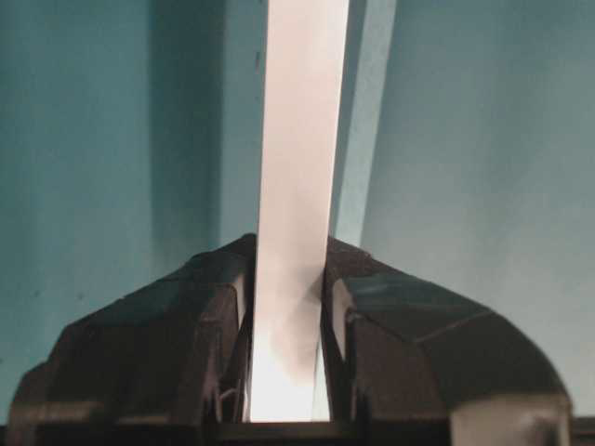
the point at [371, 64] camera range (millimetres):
251
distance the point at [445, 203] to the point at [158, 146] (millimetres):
133
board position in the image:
[303, 122]
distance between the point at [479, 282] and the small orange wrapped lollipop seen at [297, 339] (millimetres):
Not in the image.
